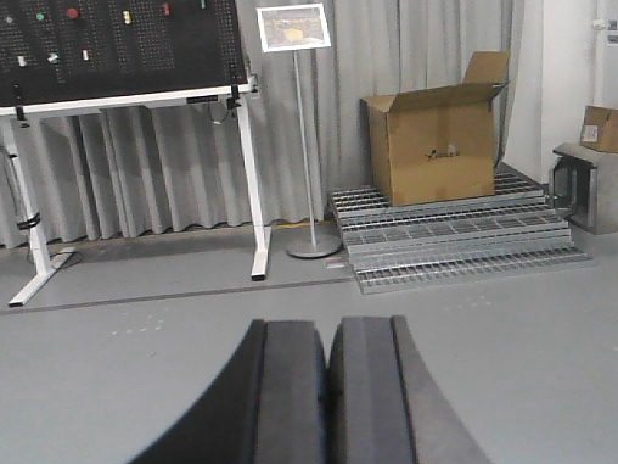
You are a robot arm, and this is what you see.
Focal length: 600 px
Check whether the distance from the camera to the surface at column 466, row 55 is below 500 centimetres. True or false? True
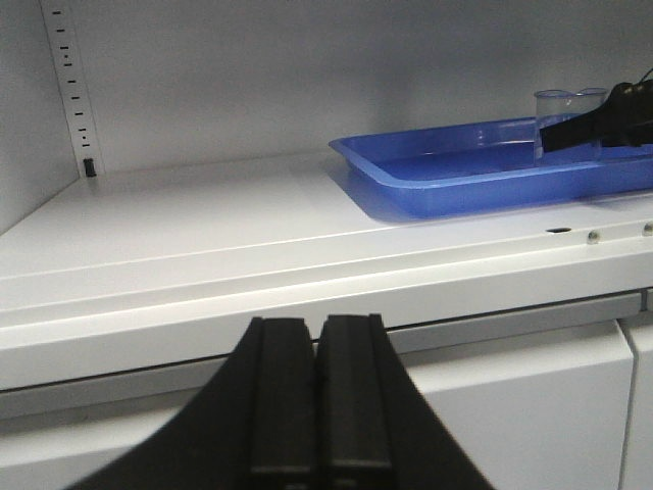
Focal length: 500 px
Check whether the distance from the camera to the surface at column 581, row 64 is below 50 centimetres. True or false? False
